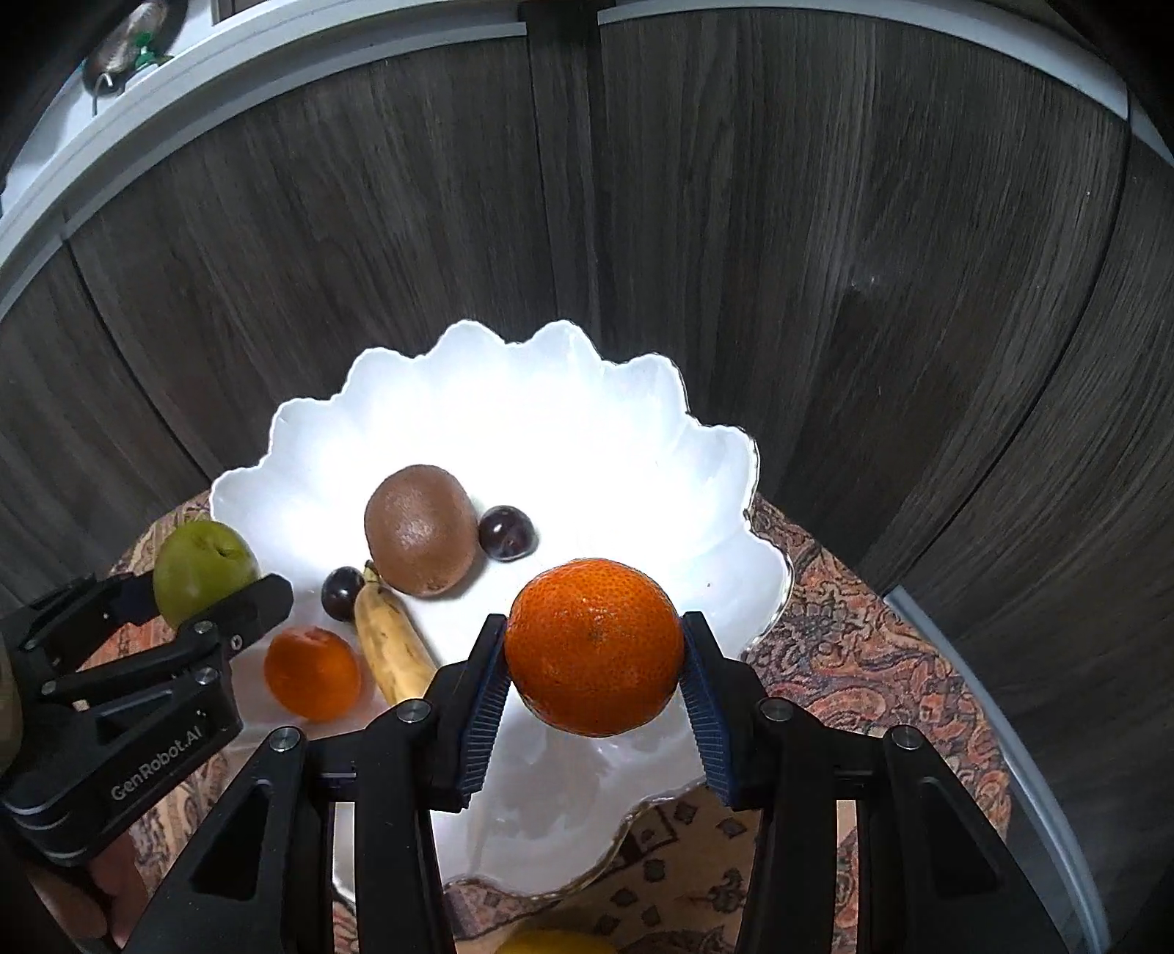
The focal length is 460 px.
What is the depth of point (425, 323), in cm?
36.8
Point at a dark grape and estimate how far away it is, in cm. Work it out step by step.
Position in the image: (507, 534)
Endpoints: (497, 505), (515, 559)
Apparent size = √((515 - 497)² + (559 - 505)²) = 57 px
True size ≈ 2.7 cm
Distance from the camera = focal length × true size / apparent size = 460 × 2.7 / 57 = 21.8 cm
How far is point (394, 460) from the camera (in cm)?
25.4
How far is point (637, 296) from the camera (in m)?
0.373
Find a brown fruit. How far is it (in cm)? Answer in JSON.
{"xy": [422, 518], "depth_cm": 19.1}
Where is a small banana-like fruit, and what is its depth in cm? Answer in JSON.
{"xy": [401, 664], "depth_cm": 16.8}
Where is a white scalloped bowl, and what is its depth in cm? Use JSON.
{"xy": [548, 428], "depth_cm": 25.2}
